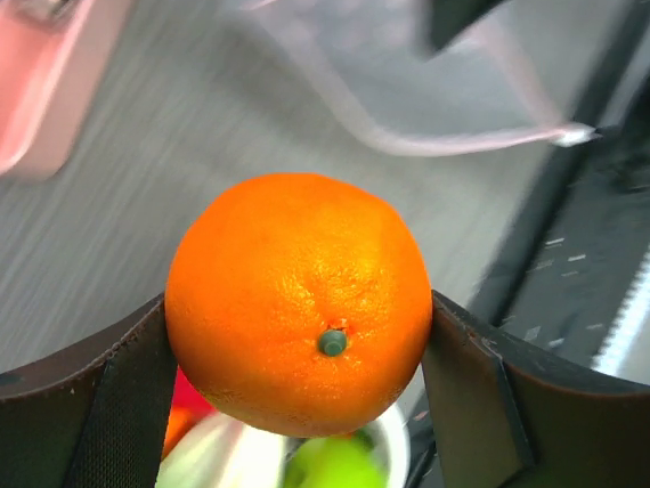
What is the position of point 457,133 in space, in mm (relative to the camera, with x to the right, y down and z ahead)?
(129, -107, 438)

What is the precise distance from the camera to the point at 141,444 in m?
0.104

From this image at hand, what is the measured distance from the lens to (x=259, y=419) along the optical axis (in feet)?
0.373

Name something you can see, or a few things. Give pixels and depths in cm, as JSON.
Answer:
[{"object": "orange", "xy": [298, 301], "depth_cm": 10.6}, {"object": "pink tray", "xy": [18, 79], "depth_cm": 36.5}, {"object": "zip-top bag", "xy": [406, 90], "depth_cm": 43.1}]

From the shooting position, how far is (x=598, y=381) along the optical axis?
74 millimetres

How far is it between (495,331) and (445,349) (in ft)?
0.047

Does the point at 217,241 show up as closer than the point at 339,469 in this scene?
Yes

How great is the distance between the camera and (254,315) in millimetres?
106

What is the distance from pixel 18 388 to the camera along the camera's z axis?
0.228 feet

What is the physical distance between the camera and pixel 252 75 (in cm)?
41.0

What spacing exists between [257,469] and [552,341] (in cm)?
31.1

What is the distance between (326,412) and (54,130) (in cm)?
33.3

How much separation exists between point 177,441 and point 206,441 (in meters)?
0.028

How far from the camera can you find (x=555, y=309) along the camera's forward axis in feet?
1.466

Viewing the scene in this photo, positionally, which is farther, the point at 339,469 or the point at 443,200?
the point at 443,200

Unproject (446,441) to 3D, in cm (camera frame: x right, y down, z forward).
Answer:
(3.1, 5.1, 11.6)

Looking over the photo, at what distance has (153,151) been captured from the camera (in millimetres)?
396
